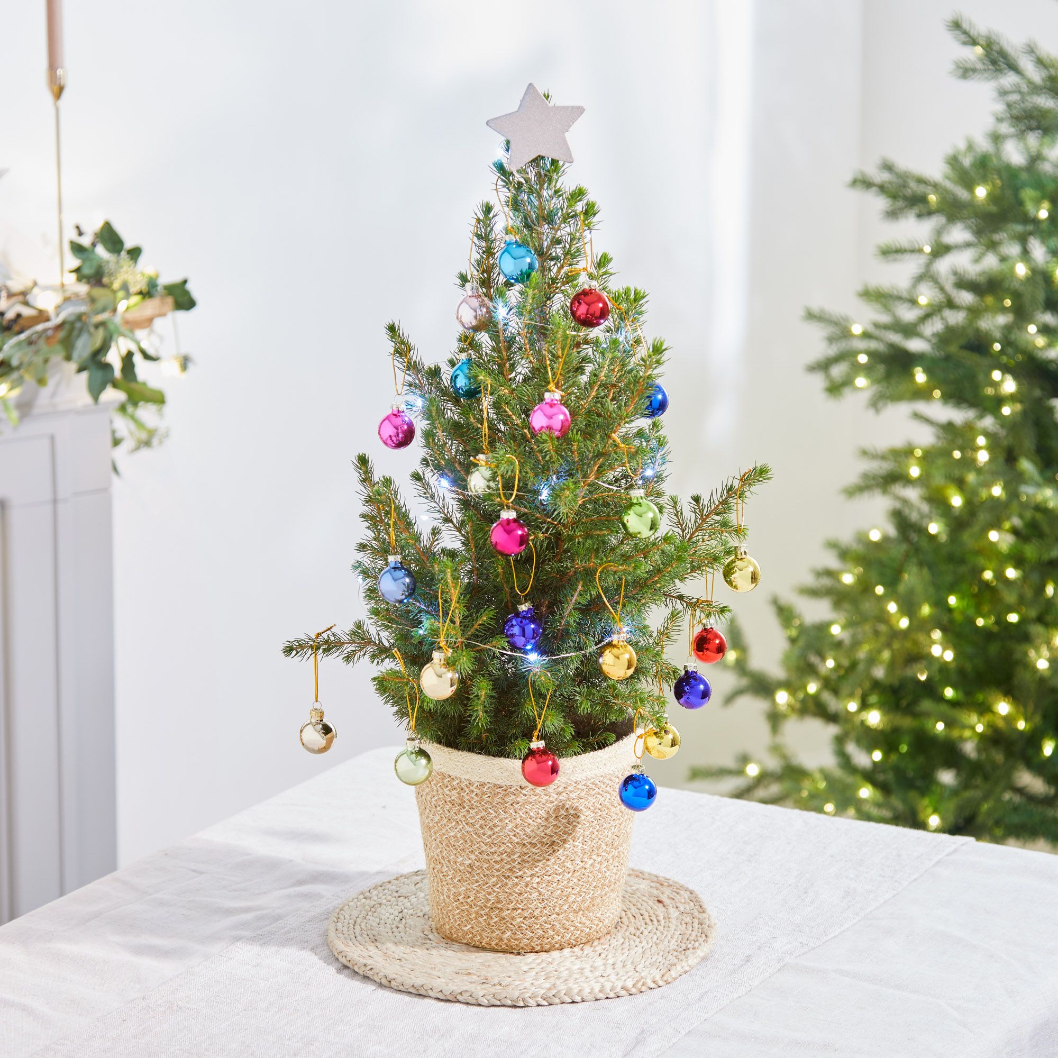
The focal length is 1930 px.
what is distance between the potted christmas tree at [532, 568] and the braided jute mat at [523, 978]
approx. 0.32m

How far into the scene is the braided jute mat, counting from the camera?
approx. 1.49m

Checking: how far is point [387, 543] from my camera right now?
approx. 1.56m

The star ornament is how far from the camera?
approx. 1.52m

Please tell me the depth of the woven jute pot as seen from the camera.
approx. 1.52m

